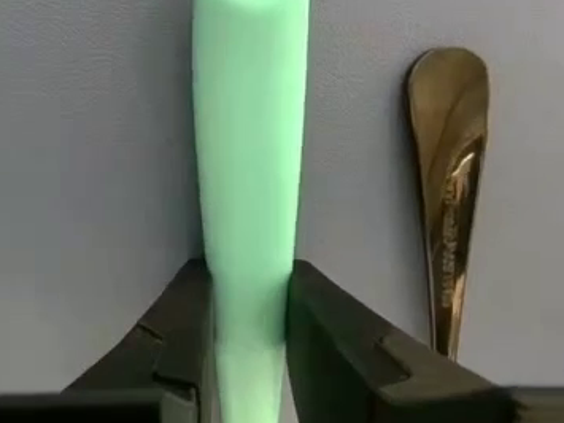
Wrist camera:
[request] how far is the teal handle at <251, 291> from the teal-handled spoon at <251, 107> in real life
Answer in centimetres. Roughly is fine.
[reply] 3cm
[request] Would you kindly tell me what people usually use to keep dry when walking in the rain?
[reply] An umbrella
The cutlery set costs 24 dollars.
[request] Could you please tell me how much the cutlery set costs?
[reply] 24 dollars
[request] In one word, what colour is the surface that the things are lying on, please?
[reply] Grey
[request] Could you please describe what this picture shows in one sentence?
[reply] A long, smooth mint-green object sits between dark gripper fingers, with a shiny gold-coloured utensil handle lying to its right on a plain grey surface.
